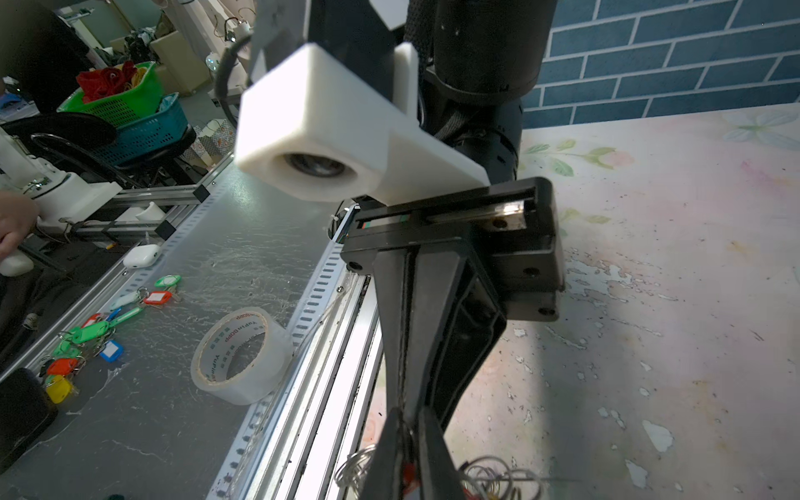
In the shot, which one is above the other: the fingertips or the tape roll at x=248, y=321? The tape roll at x=248, y=321.
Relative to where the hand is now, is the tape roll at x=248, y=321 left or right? Left.
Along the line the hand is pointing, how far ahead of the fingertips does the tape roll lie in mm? ~222 mm.
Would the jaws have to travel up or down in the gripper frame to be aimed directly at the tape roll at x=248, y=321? Down.
